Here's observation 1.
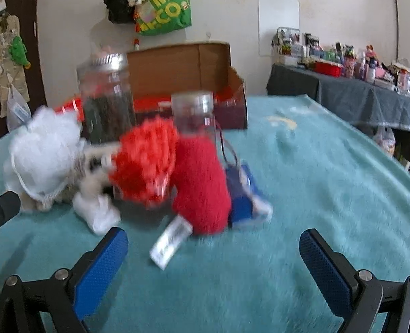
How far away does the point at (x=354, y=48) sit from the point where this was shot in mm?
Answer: Approx. 1074 mm.
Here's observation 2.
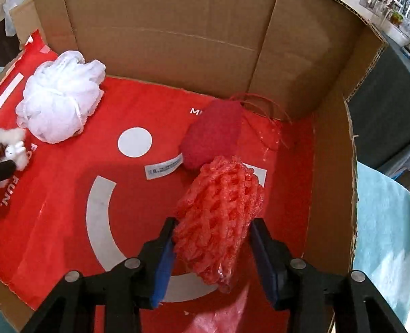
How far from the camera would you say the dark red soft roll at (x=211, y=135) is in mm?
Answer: Approx. 159 mm.
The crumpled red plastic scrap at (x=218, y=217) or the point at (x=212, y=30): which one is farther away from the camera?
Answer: The point at (x=212, y=30).
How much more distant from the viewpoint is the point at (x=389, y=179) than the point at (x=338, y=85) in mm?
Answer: Approx. 60 mm.
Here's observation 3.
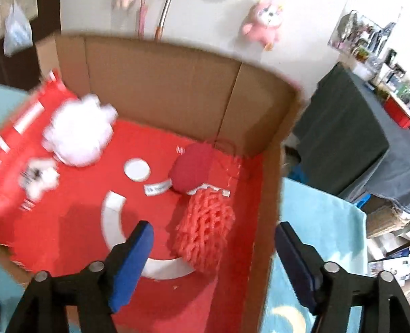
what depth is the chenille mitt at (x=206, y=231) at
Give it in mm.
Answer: Approx. 179 mm.
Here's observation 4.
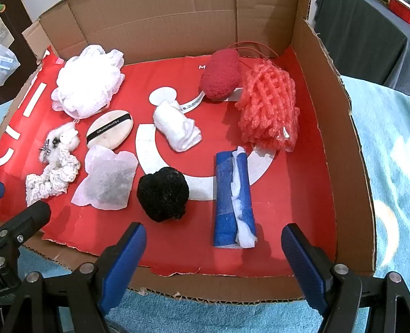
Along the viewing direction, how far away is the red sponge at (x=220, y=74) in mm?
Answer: Approx. 196 mm.
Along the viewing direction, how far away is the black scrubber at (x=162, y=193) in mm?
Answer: Approx. 138 mm.
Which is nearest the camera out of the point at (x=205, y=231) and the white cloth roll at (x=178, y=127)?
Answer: The point at (x=205, y=231).
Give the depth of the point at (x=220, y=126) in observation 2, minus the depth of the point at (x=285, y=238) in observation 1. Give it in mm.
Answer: 25 mm.
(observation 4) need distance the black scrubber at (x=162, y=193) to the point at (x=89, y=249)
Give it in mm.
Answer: Approx. 86 mm.
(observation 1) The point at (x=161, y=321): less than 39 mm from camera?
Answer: No.
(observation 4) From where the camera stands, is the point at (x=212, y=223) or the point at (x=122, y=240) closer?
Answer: The point at (x=122, y=240).
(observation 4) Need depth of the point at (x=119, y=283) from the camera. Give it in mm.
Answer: Approx. 72 mm.
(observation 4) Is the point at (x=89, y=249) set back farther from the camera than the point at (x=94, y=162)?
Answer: No.
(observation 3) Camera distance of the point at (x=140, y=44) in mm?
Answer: Approx. 206 mm.
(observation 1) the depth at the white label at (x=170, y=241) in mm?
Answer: Approx. 131 mm.
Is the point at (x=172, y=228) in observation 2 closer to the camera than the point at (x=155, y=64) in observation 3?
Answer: Yes.
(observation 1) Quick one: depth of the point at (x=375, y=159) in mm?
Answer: Approx. 216 mm.
